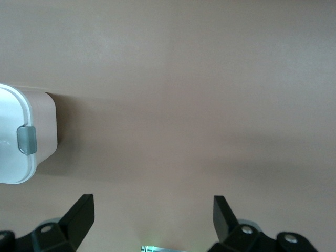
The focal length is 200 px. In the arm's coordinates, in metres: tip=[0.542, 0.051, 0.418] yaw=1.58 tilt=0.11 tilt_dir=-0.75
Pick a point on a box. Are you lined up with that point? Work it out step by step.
Box: at (21, 152)
Where the gripper would land: (175, 118)
Gap right in the image ≈ -0.334 m
Gap up in the image ≈ -0.051 m
Image right, in the arm's axes = (cos(yaw), sin(yaw)) = (cos(1.58), sin(1.58)) = (-0.009, 1.000)
Image up, in the arm's axes = (-sin(yaw), cos(yaw)) = (-1.000, -0.009)
Move = gap right · image right + gap up · image up = -0.334 · (-0.009, 1.000) + (-0.051) · (-1.000, -0.009) = (0.054, -0.334) m
New position = tip + move = (0.542, 0.051) + (0.054, -0.334) = (0.596, -0.283) m
Distance to move = √(0.054² + (-0.334)²) = 0.338 m
Lined up (within 0.02 m)? 0.338 ≥ 0.02, so no
